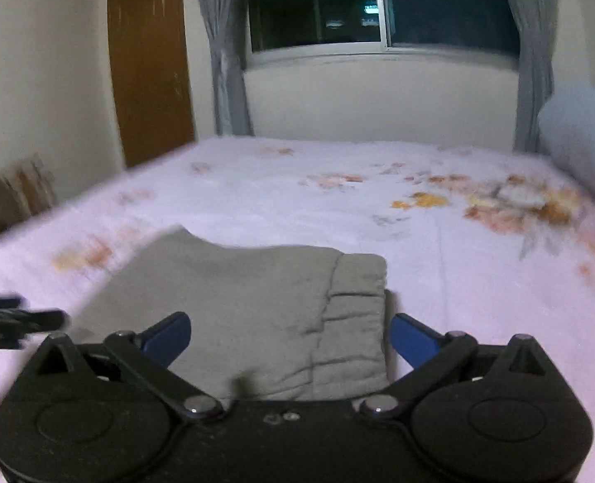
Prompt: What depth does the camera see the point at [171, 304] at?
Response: Seen from the camera, the point at [171, 304] lies at a depth of 26.2 cm.

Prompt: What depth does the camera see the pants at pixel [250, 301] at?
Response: Seen from the camera, the pants at pixel [250, 301] lies at a depth of 24.8 cm.

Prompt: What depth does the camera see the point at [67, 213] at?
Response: Seen from the camera, the point at [67, 213] lies at a depth of 66.0 cm.

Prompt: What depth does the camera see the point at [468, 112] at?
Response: Seen from the camera, the point at [468, 112] lies at a depth of 129.3 cm.

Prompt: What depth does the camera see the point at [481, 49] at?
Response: Seen from the camera, the point at [481, 49] lies at a depth of 116.6 cm.

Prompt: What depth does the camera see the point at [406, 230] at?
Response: Seen from the camera, the point at [406, 230] lies at a depth of 43.2 cm.

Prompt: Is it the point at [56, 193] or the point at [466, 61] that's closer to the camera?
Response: Of the point at [56, 193] and the point at [466, 61], the shallower in depth is the point at [466, 61].

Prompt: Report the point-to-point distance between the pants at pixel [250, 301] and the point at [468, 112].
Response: The direct distance between the pants at pixel [250, 301] and the point at [468, 112] works out to 155.0 cm.

